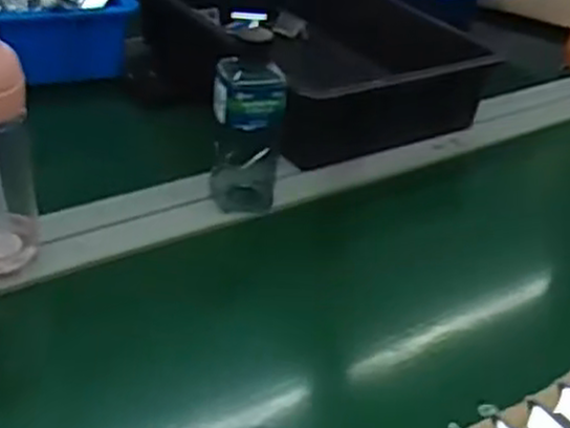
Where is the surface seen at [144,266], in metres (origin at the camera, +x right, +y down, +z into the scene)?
(-0.138, 0.052, 0.787)

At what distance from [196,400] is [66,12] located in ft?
1.66

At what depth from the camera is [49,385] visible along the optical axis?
80.1 cm

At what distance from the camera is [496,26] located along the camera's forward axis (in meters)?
1.36

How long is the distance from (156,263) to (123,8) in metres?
0.36

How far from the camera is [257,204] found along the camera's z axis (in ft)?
2.57

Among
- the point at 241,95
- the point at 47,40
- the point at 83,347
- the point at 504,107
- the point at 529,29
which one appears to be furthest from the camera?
the point at 529,29

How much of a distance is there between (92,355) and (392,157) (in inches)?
15.37

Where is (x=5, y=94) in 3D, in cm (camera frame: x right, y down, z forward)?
(-20.1, -8.6, 57.3)

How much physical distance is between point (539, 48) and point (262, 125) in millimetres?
781

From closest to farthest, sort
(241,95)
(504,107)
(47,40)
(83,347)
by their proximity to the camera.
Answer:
1. (241,95)
2. (83,347)
3. (47,40)
4. (504,107)

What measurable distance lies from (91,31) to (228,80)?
342mm

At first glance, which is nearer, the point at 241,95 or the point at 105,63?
the point at 241,95

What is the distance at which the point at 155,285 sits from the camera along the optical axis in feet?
2.73

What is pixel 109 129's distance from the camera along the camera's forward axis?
0.91 metres

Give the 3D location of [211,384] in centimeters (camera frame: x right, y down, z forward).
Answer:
(-9.5, 21.8, 103.0)

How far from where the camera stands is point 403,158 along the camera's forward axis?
0.91m

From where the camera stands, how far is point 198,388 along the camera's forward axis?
102.4cm

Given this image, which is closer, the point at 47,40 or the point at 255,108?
the point at 255,108

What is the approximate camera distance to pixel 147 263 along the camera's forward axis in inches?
31.10

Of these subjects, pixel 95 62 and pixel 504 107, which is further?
pixel 504 107

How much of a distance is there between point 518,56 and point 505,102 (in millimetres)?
270

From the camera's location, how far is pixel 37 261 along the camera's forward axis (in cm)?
67.9
